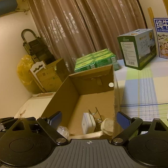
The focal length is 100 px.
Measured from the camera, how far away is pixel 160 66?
0.431 meters

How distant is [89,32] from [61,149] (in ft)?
5.203

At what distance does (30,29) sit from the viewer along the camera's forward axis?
1.579m

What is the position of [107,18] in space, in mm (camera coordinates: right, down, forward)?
(335, -997, 1173)

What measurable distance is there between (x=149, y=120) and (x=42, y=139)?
0.312 meters

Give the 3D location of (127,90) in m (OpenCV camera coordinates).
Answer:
(0.192, 0.029, 0.398)

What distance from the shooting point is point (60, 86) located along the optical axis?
15.17 inches

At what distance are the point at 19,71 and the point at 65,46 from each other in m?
0.926

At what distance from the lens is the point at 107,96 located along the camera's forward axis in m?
0.421

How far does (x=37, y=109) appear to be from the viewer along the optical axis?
1.125 metres

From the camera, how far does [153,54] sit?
517 millimetres

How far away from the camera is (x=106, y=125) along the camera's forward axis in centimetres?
25.7

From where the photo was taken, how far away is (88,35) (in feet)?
4.622

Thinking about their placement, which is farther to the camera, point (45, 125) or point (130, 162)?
point (45, 125)

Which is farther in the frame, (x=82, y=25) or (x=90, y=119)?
(x=82, y=25)

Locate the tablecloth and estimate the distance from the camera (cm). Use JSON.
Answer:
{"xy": [148, 82], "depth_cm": 37.7}

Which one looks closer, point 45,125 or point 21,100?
point 45,125

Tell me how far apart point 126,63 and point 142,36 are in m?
0.201
